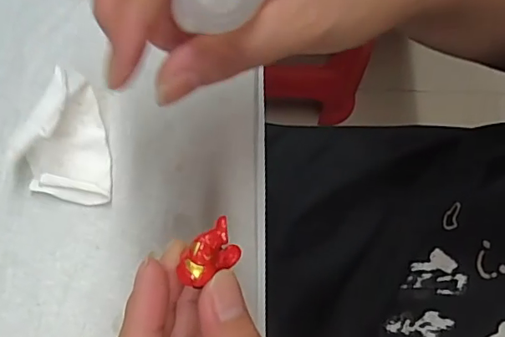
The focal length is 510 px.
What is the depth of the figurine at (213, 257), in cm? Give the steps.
Edges: (177, 276), (228, 233)
Real span ~ 2.2 cm
Apparent span = sqrt((228 - 177)**2 + (276 - 233)**2) = 67 px
Distance from the camera = focal length * real span / apparent span = 510 * 2.2 / 67 = 16.7 cm
